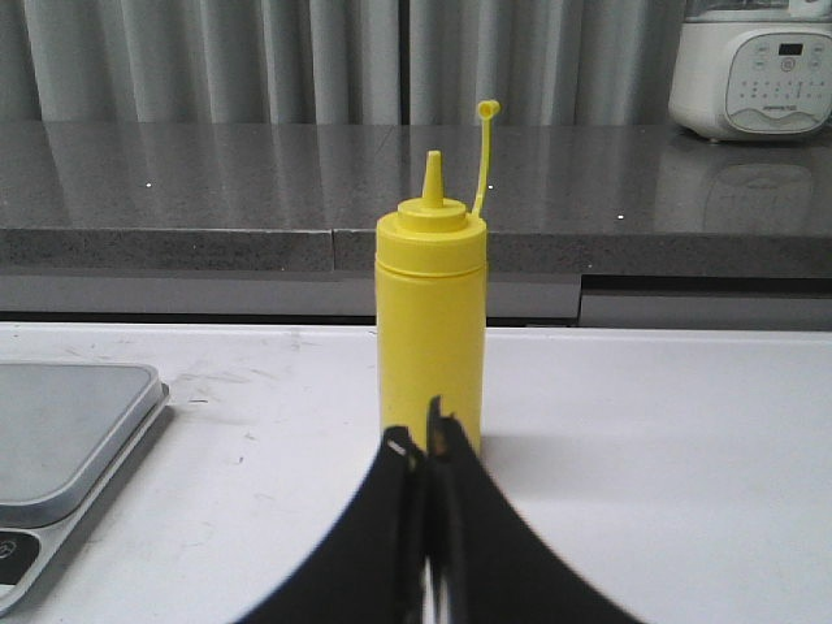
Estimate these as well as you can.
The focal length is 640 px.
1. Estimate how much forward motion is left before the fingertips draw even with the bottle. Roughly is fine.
0.21 m
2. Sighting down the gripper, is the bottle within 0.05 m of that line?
no
